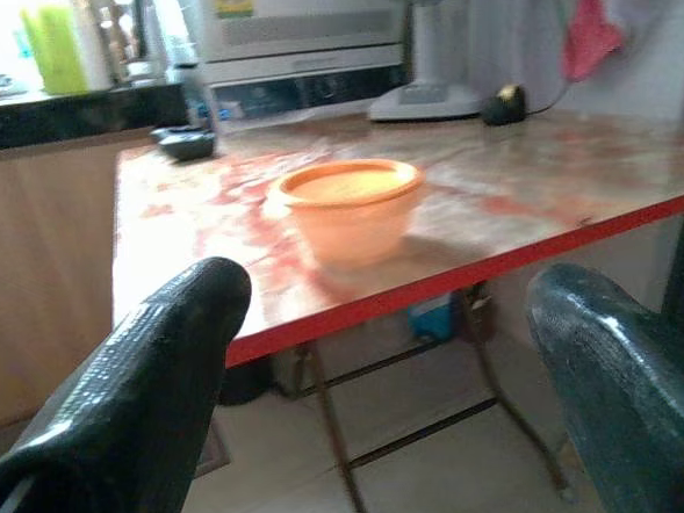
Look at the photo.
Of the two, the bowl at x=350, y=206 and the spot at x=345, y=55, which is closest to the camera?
bowl at x=350, y=206
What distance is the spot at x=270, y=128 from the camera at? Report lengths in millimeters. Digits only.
864
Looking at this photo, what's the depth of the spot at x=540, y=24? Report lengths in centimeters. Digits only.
84.6
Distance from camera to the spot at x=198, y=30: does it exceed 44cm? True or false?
true
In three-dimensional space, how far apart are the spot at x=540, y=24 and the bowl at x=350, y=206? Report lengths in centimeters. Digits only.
73.8
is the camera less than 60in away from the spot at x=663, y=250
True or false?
true
